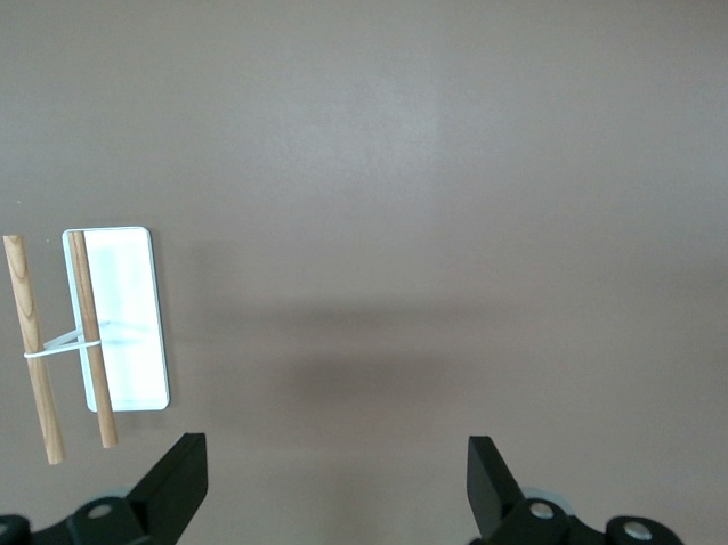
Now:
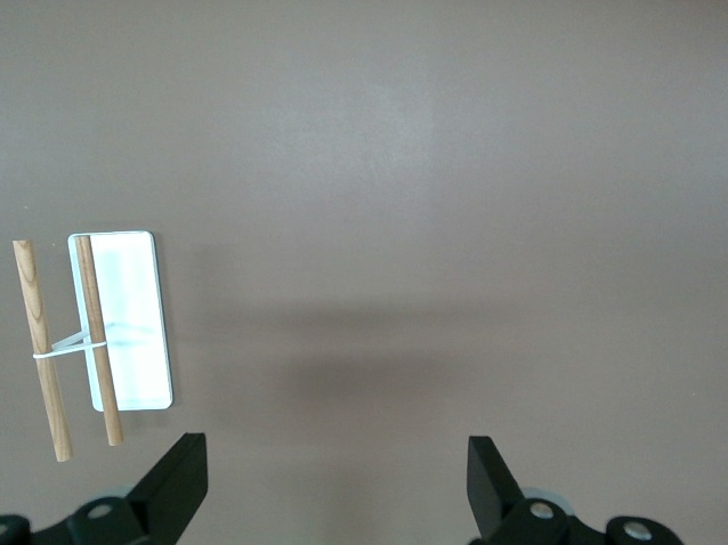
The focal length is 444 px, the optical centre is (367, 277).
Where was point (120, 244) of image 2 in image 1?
[115, 240]
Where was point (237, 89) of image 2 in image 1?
[237, 81]
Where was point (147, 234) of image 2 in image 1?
[144, 230]
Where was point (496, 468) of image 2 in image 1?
on the gripper
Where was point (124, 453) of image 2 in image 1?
[119, 455]
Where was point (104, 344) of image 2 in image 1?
[98, 343]
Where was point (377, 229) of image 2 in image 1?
[379, 226]
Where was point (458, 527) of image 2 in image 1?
[458, 527]
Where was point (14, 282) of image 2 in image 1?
[5, 279]
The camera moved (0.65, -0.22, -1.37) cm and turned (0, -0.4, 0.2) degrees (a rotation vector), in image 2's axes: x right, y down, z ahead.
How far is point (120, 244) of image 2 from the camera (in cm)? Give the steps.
In image 1: (115, 240)
Lens distortion: small
Without the rotation = (115, 240) rotated by (0, 0.4, -0.2) degrees = (119, 241)
Shift in y = 241 - 244 = -3 px, too small to triangulate
Depth ≈ 55.8 cm
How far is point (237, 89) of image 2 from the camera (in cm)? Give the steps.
In image 1: (237, 81)
Lens distortion: small
Without the rotation = (237, 81) rotated by (0, 0.4, -0.2) degrees = (240, 82)
Shift in y = 82 - 89 = -7 px, too small to triangulate
Depth ≈ 53.0 cm
